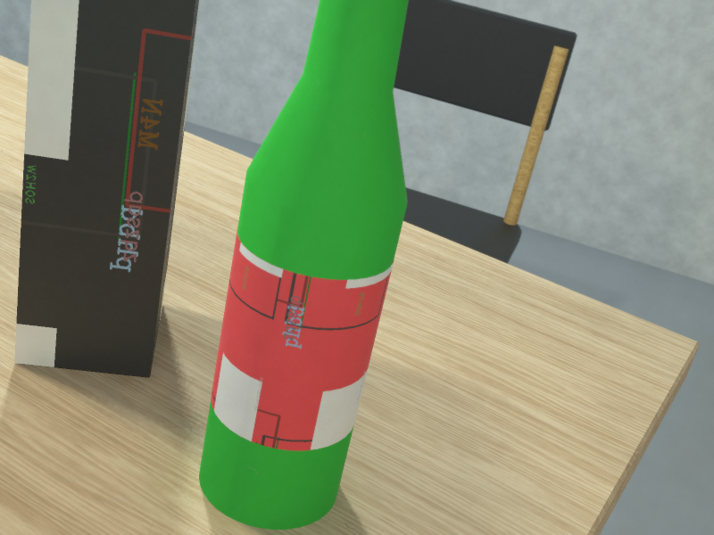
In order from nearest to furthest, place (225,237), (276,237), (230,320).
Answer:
(276,237), (230,320), (225,237)

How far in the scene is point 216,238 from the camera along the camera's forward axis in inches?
23.74

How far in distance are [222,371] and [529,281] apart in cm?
33.3

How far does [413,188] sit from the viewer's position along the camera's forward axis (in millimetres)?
3263

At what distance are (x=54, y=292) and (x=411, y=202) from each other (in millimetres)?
1470

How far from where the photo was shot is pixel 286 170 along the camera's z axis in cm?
31.5

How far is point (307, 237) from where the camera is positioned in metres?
0.32

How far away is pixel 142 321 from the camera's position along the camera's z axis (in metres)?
0.43

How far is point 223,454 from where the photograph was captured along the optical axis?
0.37m

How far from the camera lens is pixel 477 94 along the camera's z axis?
5.918 feet

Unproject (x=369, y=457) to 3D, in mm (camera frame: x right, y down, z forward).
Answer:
(6, 88, 427)

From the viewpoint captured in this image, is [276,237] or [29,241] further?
[29,241]

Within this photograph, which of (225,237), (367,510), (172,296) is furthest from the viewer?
(225,237)

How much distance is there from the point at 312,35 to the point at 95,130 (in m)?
0.12

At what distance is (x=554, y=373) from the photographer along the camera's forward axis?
532 millimetres

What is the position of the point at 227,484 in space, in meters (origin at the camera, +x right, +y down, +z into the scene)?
(-0.052, 0.087, 0.369)

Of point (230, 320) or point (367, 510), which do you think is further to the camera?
point (367, 510)

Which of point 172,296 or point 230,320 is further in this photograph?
point 172,296

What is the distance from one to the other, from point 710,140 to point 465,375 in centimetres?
263.5

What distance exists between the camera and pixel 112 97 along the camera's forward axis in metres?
0.39

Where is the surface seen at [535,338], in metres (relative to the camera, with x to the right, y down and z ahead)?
(0.109, 0.043, 0.566)

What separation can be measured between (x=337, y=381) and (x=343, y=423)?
0.02 meters

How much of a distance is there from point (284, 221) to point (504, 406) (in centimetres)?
22.0
